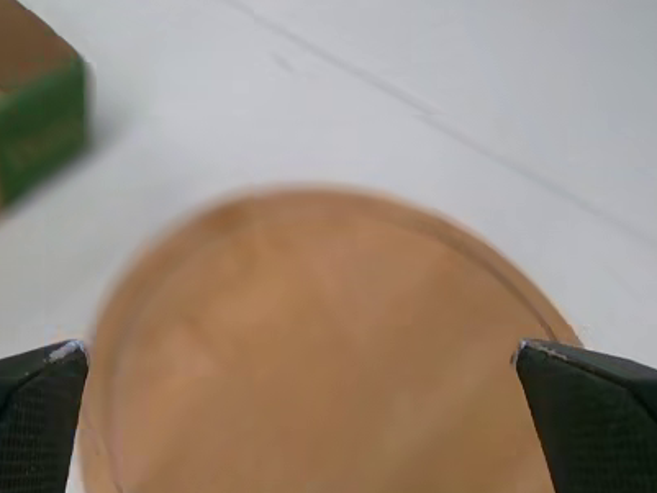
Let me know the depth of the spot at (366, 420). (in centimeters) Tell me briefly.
The camera is separated from the spot at (366, 420) by 22.9 cm.
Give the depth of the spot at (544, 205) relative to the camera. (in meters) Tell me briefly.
The spot at (544, 205) lies at roughly 0.346 m from the camera.
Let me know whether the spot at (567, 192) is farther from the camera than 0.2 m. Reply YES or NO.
YES
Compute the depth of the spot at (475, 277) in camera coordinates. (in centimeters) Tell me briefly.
From the viewpoint of this photo, the spot at (475, 277) is 28.5 cm away.
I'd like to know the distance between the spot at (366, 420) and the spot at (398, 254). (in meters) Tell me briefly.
The distance separating the spot at (366, 420) and the spot at (398, 254) is roughly 0.079 m.
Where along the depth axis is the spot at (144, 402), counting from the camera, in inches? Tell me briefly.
Along the camera's viewing axis, the spot at (144, 402) is 8.2 in out.
